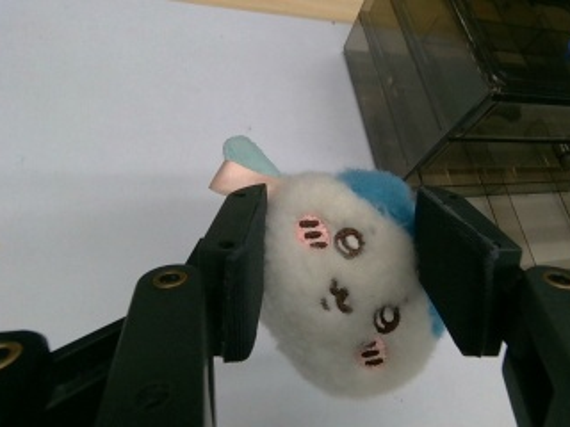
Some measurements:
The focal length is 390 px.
Can you estimate how far the white table located at <72, 134> is from the white plush toy located at <342, 287>? Tell me briefly.
It comes to 19.6 centimeters.

nearer the camera? the white plush toy located at <342, 287> or the smoky drawer organizer located at <545, 116>
Tell me briefly.
It looks like the white plush toy is nearer.

How far away from the viewer does the white table located at <72, 134> sit? Tell me briefly.
The camera is 21.9 centimeters from the white table located at <72, 134>.

Estimate the true distance between the smoky drawer organizer located at <545, 116> and the spot at <171, 230>. Tell me briefly.
approx 19.8 centimeters

What is the depth value of the spot at <460, 63>? Tell me briefly.
Looks like 17.6 centimeters.

